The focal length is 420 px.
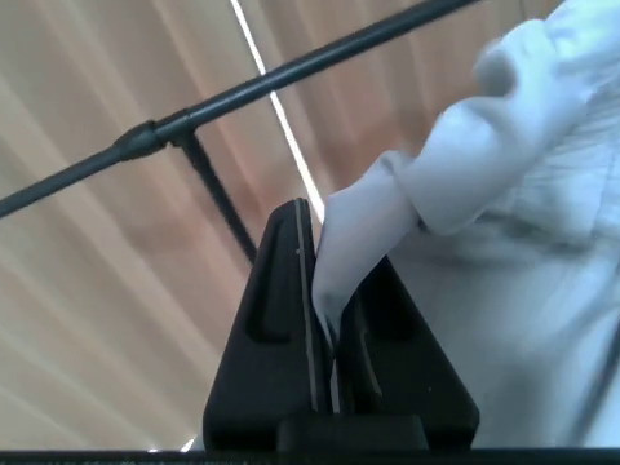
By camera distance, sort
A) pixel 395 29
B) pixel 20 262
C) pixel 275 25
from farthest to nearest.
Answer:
pixel 20 262 > pixel 275 25 > pixel 395 29

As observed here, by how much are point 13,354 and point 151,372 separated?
0.345 metres

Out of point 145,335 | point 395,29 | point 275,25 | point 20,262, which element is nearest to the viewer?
point 395,29

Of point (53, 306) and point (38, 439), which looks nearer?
point (53, 306)

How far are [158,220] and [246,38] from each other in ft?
1.311

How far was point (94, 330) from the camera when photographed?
0.996 meters

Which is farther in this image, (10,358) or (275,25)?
(10,358)

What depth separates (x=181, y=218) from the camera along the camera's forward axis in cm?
87.2

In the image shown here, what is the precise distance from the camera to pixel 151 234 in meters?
0.870

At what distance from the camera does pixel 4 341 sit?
0.996 meters

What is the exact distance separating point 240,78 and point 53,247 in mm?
530

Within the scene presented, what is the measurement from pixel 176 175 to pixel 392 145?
41.3 cm

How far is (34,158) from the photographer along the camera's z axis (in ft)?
2.433

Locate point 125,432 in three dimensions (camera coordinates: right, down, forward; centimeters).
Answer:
(-57.6, 62.3, 128.4)

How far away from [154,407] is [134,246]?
1.973 ft

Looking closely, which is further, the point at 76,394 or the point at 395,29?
the point at 76,394

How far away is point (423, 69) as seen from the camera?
0.764 meters

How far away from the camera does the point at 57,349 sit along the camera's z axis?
1.029 metres

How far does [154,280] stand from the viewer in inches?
36.98

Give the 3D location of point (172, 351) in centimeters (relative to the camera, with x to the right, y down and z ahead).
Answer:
(-37.0, 31.8, 111.1)

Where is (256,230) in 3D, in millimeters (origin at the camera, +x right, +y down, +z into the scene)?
(-119, -5, 915)

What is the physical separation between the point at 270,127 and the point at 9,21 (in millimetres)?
433

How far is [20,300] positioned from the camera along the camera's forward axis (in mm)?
919
